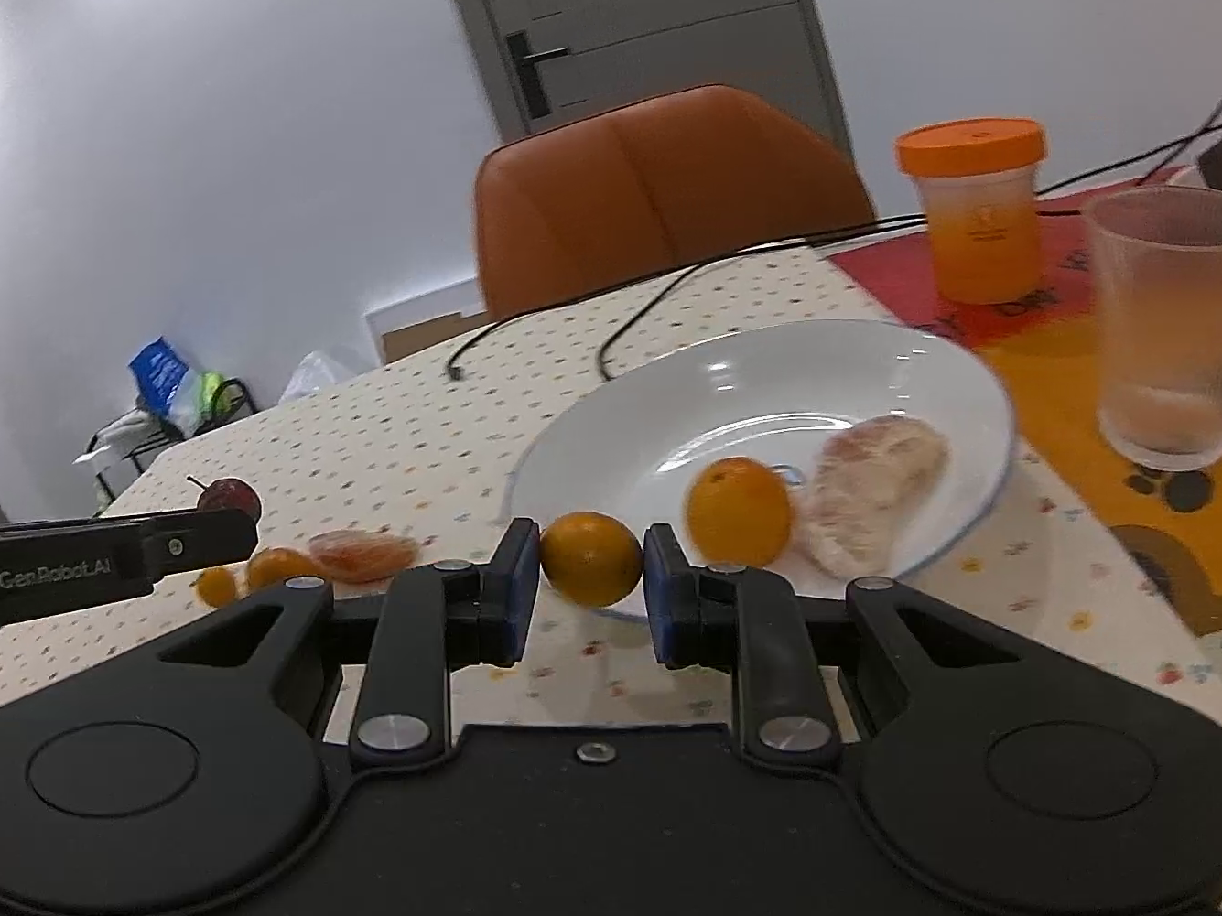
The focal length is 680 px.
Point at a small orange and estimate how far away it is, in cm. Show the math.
Pixel: (591, 558)
Edges: (591, 511), (591, 608)
Size in pixels = 608 − 511 = 97 px
True size ≈ 1.9 cm
Depth = focal length × true size ÷ size in pixels = 680 × 1.9 ÷ 97 = 13.3 cm
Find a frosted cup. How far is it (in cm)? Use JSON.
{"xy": [1177, 337], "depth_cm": 17.8}
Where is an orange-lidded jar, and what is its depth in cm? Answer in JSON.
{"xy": [976, 209], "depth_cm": 35.7}
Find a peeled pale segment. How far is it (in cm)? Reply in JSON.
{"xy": [880, 492], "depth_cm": 23.5}
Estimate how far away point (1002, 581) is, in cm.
19.5
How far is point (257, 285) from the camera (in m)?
1.797
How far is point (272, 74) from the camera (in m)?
1.579
